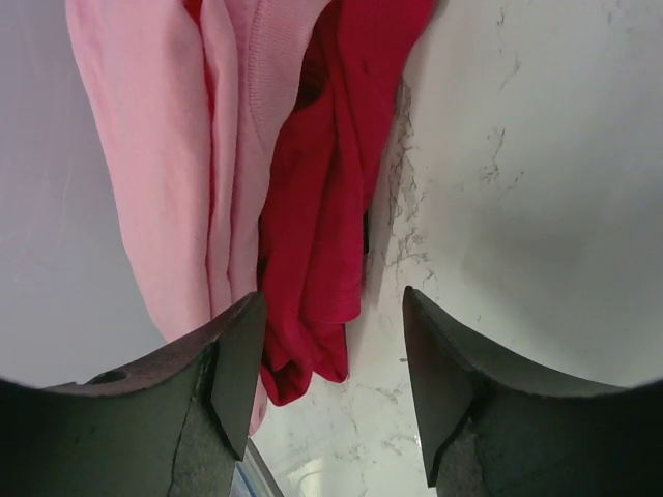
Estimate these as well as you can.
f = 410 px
Check whether the distance from the camera to the crimson t-shirt @ column 332, row 186 is below 0.22 meters.
a. Yes
b. No
a
Of the two, pixel column 250, row 41 and pixel column 494, row 472, which one is farther back?
a. pixel column 250, row 41
b. pixel column 494, row 472
a
Which one is less deep in the scene, pixel column 558, row 375 or pixel column 210, row 34?
a. pixel column 210, row 34
b. pixel column 558, row 375
b
distance from pixel column 250, row 41 to the crimson t-shirt @ column 332, row 186?
a. 0.217 meters
b. 0.066 meters
c. 0.099 meters
d. 0.146 meters
b
Give the depth of pixel column 207, row 237 relative to the camera.
a. 0.153 meters
b. 0.220 meters
a
